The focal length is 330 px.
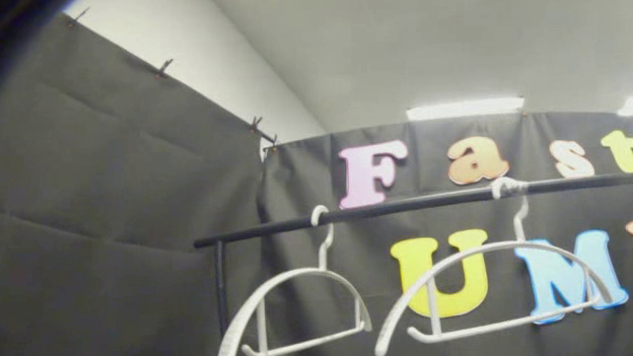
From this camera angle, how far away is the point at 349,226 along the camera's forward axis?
1.17 metres

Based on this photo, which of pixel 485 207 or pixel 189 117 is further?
pixel 189 117

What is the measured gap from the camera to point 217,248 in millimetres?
523

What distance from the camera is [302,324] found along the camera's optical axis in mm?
969

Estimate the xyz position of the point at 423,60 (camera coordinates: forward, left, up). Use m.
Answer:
(2.492, -0.788, 1.163)

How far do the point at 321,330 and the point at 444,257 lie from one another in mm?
490

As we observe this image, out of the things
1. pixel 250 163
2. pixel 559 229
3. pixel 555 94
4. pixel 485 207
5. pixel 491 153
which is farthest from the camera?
pixel 555 94

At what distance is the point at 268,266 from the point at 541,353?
988mm

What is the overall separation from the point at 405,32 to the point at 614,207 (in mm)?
2054

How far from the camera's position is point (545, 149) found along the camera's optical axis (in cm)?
104.1

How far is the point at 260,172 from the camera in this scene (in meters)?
1.49

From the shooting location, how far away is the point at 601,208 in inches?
30.84

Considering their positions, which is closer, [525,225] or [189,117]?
[525,225]

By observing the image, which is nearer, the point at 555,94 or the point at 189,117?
the point at 189,117

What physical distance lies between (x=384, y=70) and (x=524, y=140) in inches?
69.61

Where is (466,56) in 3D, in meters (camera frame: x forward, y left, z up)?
(2.370, -1.116, 1.231)

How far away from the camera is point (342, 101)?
301.4 centimetres

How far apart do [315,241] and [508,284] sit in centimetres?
69.5

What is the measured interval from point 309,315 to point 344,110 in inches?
98.79

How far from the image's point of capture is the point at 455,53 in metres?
2.36

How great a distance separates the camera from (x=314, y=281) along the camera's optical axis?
1056 millimetres

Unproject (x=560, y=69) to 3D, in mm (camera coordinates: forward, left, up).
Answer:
(2127, -1936, 1247)

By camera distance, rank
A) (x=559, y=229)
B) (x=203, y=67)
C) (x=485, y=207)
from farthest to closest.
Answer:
(x=203, y=67), (x=485, y=207), (x=559, y=229)
